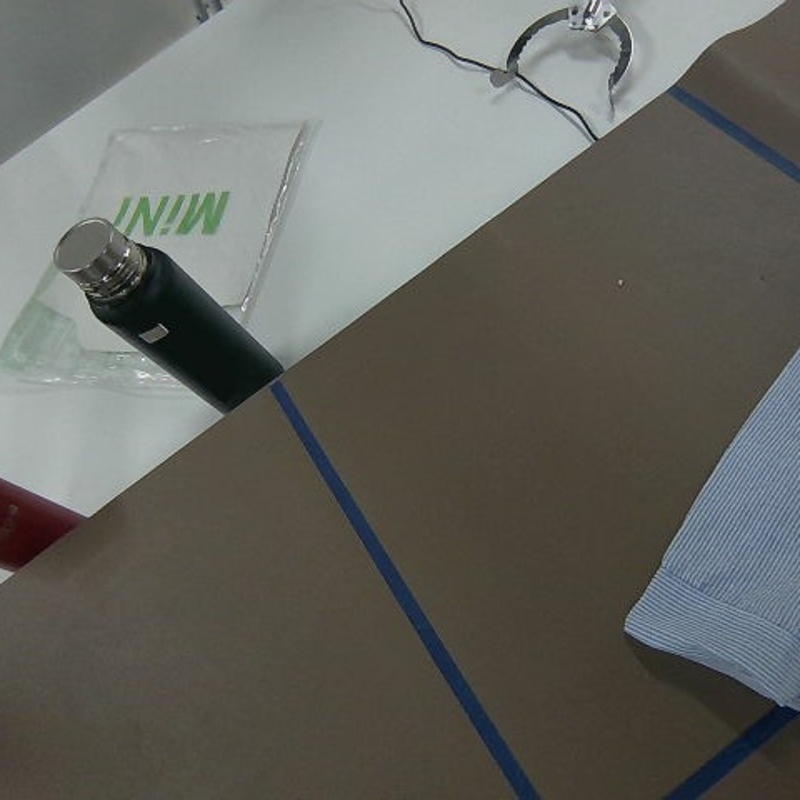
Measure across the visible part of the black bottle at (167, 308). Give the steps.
Real span ≈ 6.6 cm
Edges: (133, 345), (193, 282)
Span in the image = √((193 - 133)² + (345 - 282)²) = 87 px
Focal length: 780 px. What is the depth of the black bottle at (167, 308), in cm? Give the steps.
Distance from the camera = focal length · real span / span in the image = 780 · 6.6 / 87 = 59.2 cm
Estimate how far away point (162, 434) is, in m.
0.75
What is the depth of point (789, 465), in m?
0.47
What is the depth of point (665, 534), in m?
0.47
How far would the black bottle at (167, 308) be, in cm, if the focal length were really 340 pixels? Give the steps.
Distance from the camera = focal length · real span / span in the image = 340 · 6.6 / 87 = 25.8 cm
